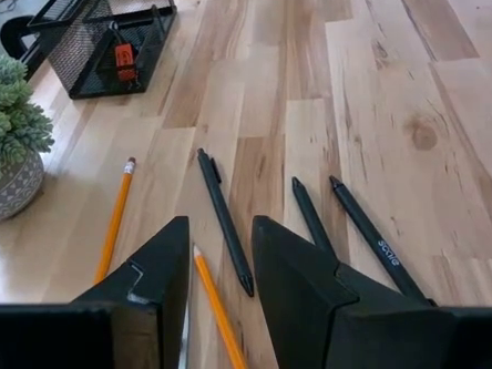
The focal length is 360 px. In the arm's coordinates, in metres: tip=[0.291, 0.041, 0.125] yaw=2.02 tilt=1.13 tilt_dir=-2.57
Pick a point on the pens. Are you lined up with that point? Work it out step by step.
Pens: pixel (224, 219)
Going straight down, the gripper lands: below the picture
Offset right in the picture ≈ -0.020 m
Offset up in the picture ≈ 0.103 m
Picture right, in the arm's axes = (cos(yaw), sin(yaw)) = (cos(2.02), sin(2.02)) = (-0.434, 0.901)
Picture up, in the arm's axes = (-sin(yaw), cos(yaw)) = (-0.901, -0.434)
Move = offset right * picture right + offset up * picture up = -0.020 * (-0.434, 0.901) + 0.103 * (-0.901, -0.434) = (-0.084, -0.063) m
Goal = tip + move = (0.291, 0.041) + (-0.084, -0.063) = (0.207, -0.022) m
Distance to move = sqrt((-0.084)^2 + (-0.063)^2) = 0.105 m
Lined up (within 0.02 m)? 0.105 >= 0.02, so no
